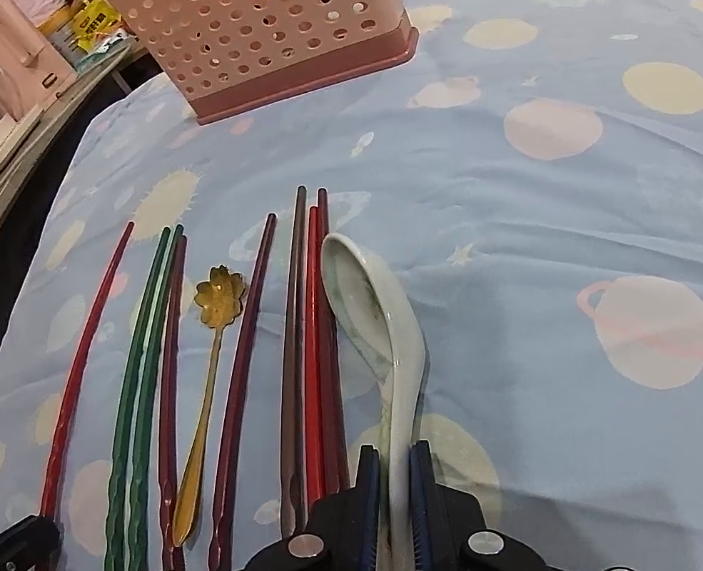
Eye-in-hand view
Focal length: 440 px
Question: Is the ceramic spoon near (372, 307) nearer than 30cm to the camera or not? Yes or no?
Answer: Yes.

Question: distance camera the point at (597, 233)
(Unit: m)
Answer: 0.143m.

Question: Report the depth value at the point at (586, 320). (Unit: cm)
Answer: 12.8cm.

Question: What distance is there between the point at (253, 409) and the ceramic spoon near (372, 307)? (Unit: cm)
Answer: 5.9cm.

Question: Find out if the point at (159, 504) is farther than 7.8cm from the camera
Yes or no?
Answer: Yes.

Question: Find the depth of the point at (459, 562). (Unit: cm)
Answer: 6.3cm.

